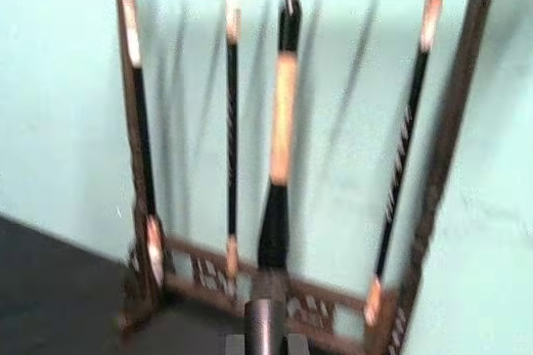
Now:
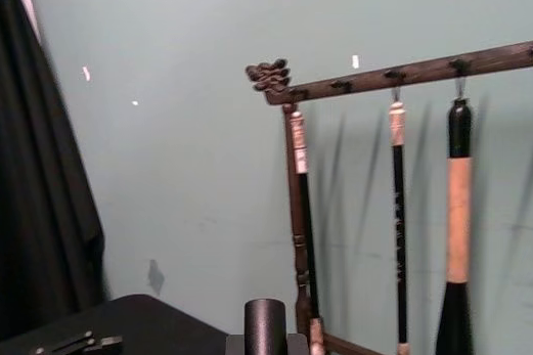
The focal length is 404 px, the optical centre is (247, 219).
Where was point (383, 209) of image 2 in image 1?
[218, 111]
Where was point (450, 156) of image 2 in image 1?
[279, 58]
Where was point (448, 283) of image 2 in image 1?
[272, 185]
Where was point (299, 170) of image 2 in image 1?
[132, 57]
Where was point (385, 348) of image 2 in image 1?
[217, 243]
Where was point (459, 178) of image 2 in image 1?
[287, 82]
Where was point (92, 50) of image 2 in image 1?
out of view
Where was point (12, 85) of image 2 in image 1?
out of view
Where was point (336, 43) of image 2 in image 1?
out of view
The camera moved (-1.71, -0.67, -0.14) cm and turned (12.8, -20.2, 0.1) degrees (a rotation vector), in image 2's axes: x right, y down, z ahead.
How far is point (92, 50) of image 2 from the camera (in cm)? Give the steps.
Match in image 1: out of view, so can't triangulate
Depth by eye ≈ 75.3 cm
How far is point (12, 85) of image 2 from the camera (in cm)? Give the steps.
Match in image 1: out of view, so can't triangulate
Depth by eye ≈ 83.4 cm
